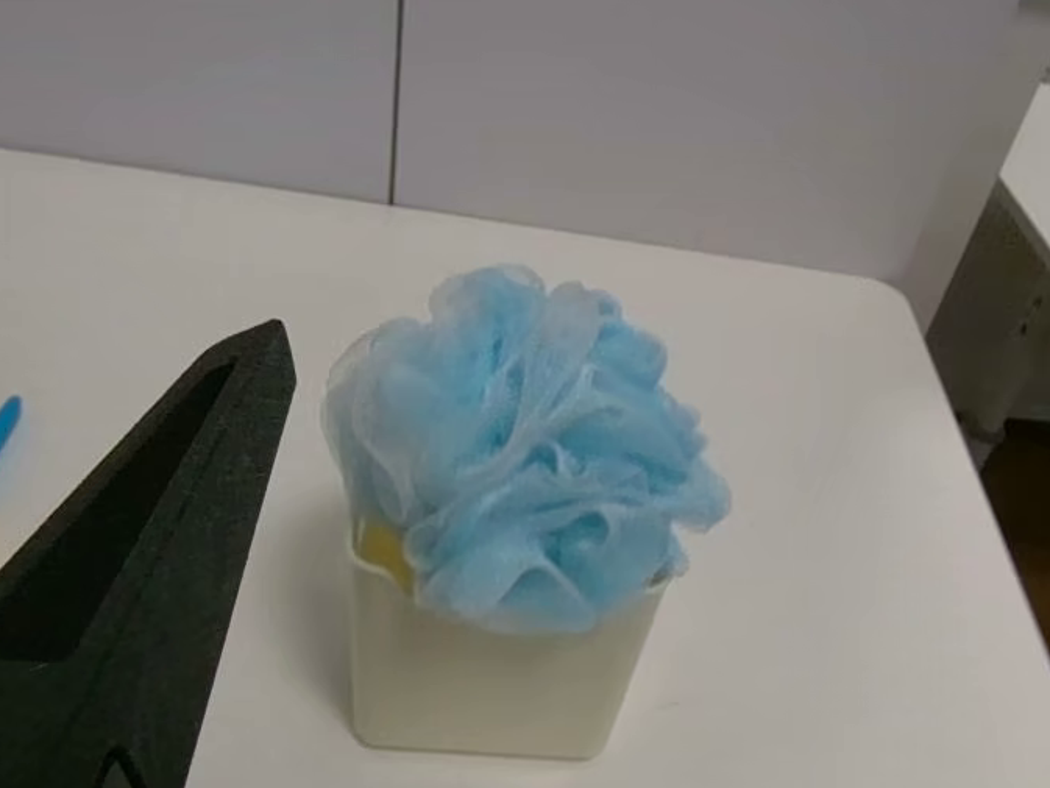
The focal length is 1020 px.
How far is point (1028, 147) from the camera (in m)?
1.07
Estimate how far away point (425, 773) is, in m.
0.42
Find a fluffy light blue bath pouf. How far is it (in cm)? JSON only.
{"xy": [517, 445], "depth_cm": 31.8}
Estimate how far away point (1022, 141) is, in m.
1.08
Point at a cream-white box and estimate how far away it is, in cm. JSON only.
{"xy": [495, 677], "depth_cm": 38.9}
